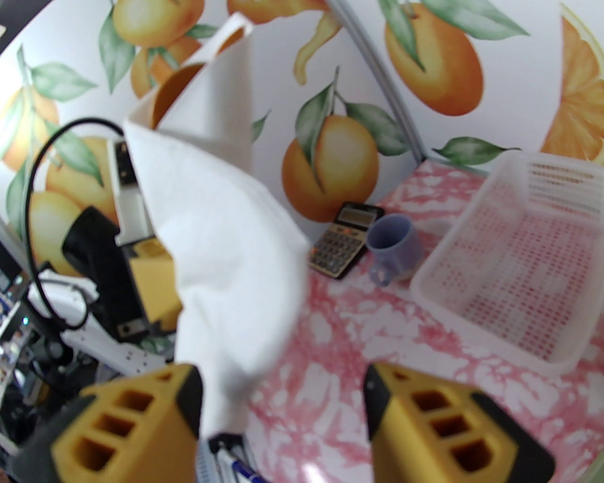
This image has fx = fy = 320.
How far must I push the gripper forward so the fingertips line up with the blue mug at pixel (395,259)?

14.0 inches

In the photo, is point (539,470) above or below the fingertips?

below

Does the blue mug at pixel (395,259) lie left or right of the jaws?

right

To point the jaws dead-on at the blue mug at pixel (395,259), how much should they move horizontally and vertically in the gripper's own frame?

right 7.1 inches / down 7.3 inches

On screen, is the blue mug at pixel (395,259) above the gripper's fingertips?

yes

